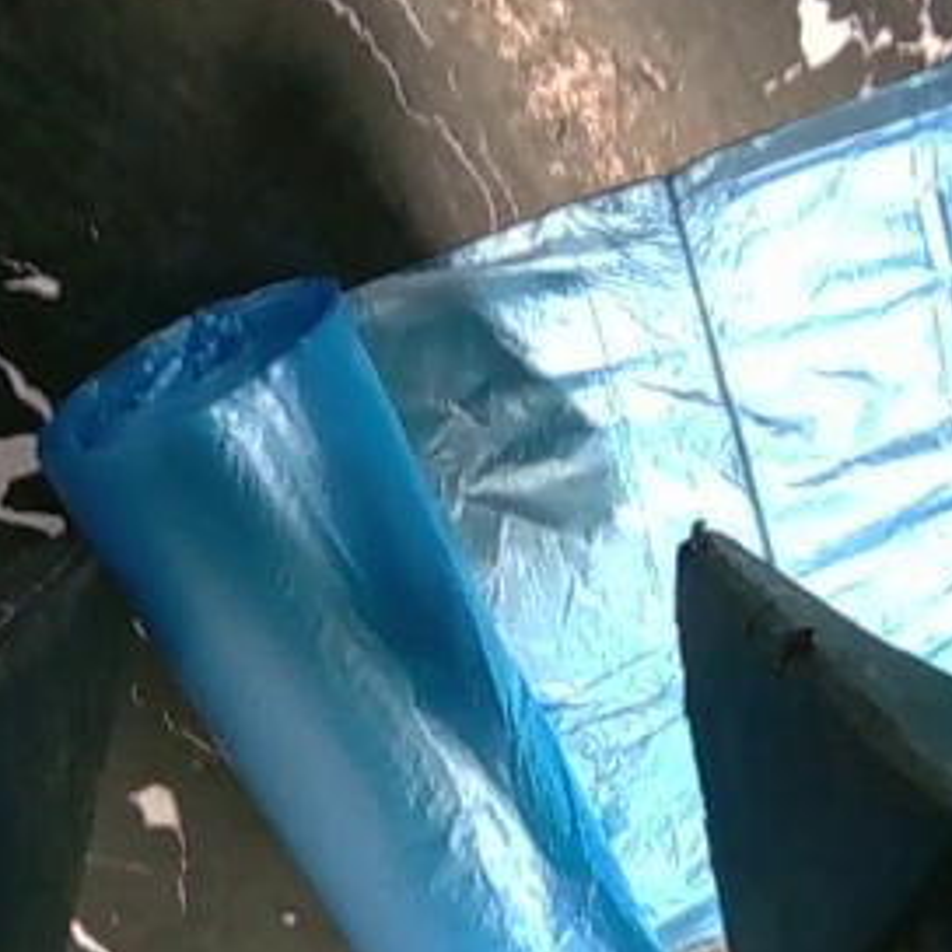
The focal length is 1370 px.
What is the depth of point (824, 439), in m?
0.17
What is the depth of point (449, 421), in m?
0.15
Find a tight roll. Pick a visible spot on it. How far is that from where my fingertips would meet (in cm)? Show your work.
Where the fingertips would meet: at (393, 561), depth ~ 14.9 cm
Tight roll: at (239, 474), depth ~ 12.2 cm
Ahead = object depth - fingertip depth = 12.2 - 14.9 = -2.7 cm
Right of the fingertips ~ -1.3 cm
Down from the fingertips ~ -1.1 cm
Straight-line distance = sqrt(ahead**2 + right**2 + down**2) = sqrt((-2.7)**2 + (-1.3)**2 + (-1.1)**2) = 3.2 cm
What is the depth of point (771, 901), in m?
0.11
